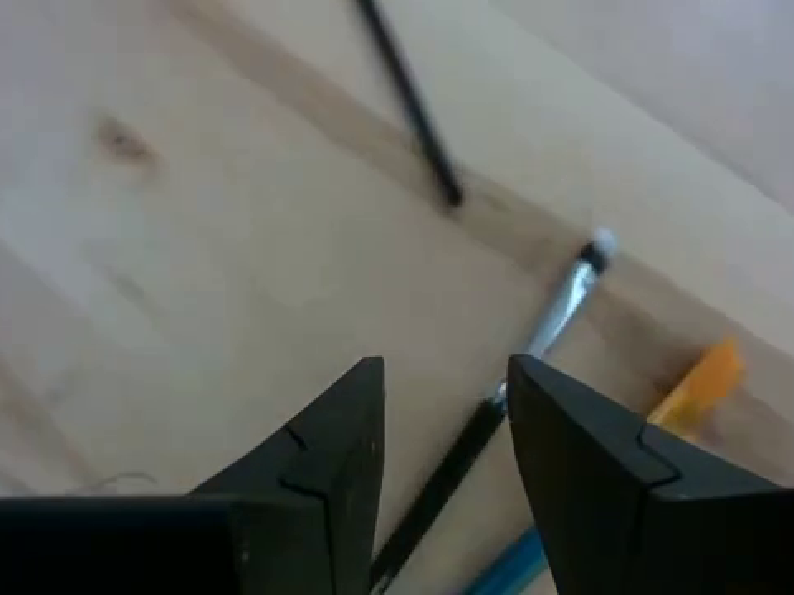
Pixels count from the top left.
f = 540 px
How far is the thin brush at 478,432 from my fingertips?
2.5 cm, roughly.
